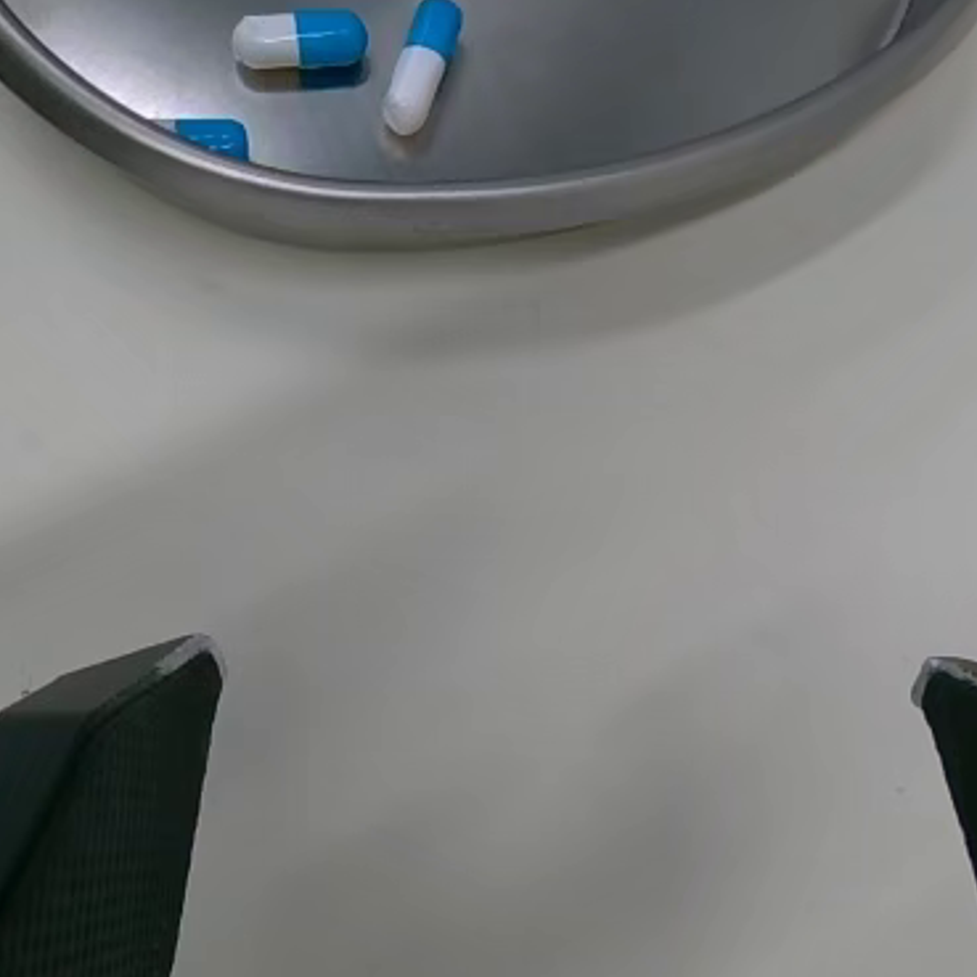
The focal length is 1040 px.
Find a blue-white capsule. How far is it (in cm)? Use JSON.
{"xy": [305, 38], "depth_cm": 15.5}
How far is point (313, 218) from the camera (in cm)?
13.1
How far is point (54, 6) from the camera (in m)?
0.15
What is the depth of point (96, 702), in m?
0.08
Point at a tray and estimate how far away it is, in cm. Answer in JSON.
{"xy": [612, 91], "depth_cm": 16.8}
